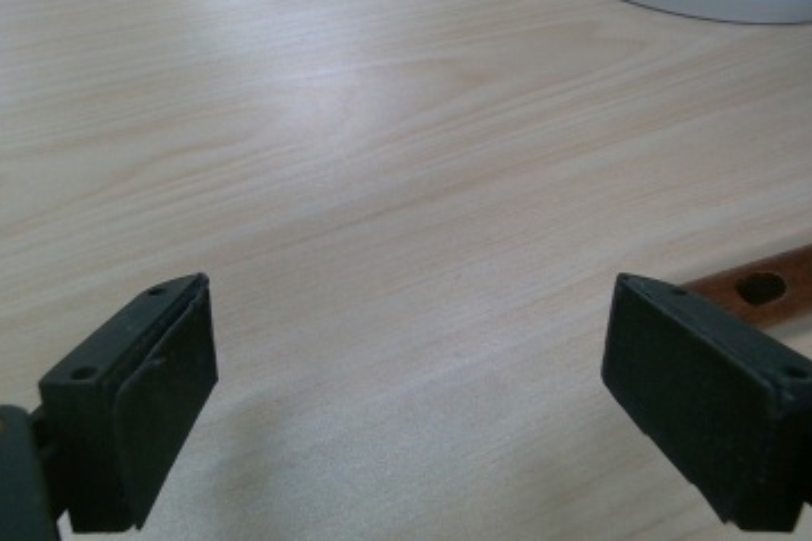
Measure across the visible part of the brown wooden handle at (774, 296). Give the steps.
True span ~ 1.7 cm
Endpoints: (764, 261), (781, 319)
Span in pixels = sqrt((781 - 764)**2 + (319 - 261)**2) = 60 px
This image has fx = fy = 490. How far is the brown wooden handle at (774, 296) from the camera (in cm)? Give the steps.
Distance = focal length * true span / span in pixels = 490 * 1.7 / 60 = 13.9 cm
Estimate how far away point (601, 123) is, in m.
0.185
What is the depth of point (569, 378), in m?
0.128
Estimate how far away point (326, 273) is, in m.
0.145
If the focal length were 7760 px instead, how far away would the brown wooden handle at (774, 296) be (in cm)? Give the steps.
Distance = focal length * true span / span in pixels = 7760 * 1.7 / 60 = 219.9 cm
